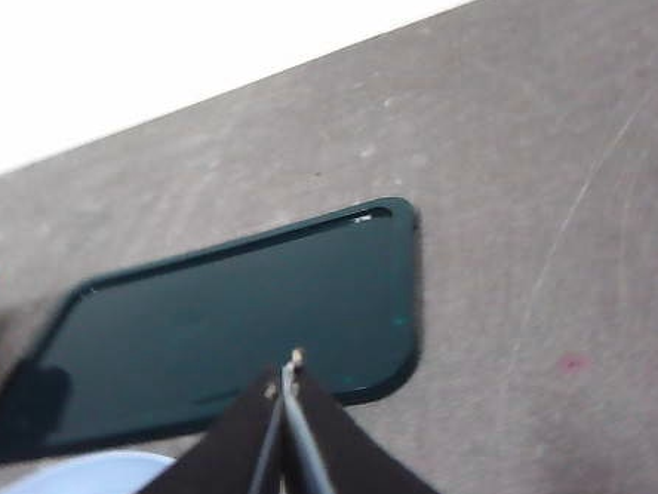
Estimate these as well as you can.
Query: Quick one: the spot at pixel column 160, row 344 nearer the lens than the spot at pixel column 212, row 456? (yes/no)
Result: no
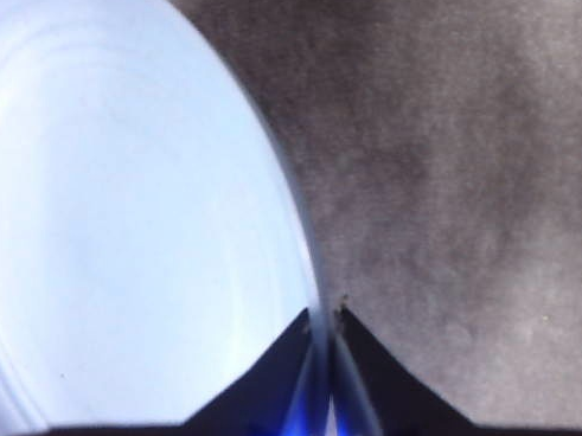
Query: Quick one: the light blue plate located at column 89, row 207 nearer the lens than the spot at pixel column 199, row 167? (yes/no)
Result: no
